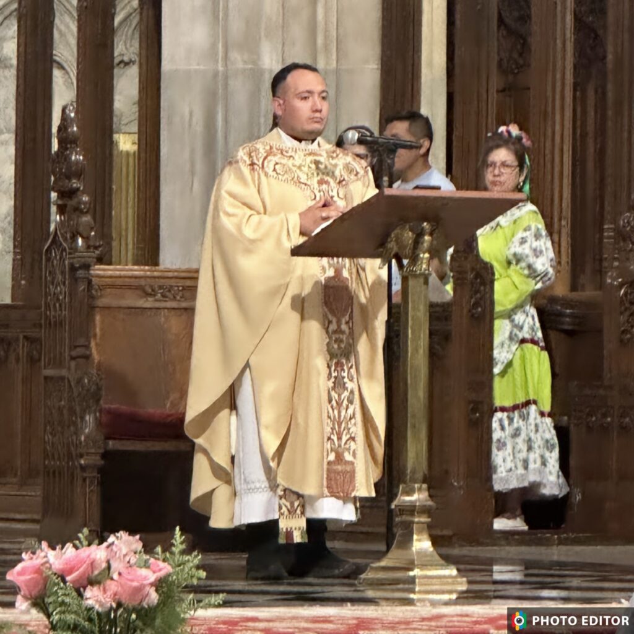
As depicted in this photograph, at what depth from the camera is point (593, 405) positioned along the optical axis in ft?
66.6

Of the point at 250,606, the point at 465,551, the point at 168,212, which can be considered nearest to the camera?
the point at 250,606

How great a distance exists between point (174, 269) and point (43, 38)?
451 centimetres

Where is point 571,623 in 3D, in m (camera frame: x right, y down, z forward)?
(0.60, 0.72, 10.08)

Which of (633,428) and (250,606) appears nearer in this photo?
(250,606)

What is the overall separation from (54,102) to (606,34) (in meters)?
11.6

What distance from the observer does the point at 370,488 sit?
51.8 feet

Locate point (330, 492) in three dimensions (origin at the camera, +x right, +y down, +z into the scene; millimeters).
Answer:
(48, 633, 15516)

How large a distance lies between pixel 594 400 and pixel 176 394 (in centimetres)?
205

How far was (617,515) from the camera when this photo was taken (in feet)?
65.5

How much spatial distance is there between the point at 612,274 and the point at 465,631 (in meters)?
8.83

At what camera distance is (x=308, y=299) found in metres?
15.8

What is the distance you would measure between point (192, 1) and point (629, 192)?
9.76ft

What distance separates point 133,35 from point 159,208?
7.42 metres

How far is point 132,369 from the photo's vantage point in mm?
19594

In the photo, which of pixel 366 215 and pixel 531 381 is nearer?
pixel 366 215

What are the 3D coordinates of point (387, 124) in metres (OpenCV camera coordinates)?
(0.33, -0.91, 20.30)

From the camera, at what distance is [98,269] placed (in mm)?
19594

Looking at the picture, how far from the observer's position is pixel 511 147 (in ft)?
65.5

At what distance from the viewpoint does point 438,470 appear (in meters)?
19.8

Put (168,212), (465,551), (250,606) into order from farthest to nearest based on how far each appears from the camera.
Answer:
(168,212) → (465,551) → (250,606)

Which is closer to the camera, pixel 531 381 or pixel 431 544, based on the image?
pixel 431 544

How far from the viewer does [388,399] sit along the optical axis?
17797 millimetres
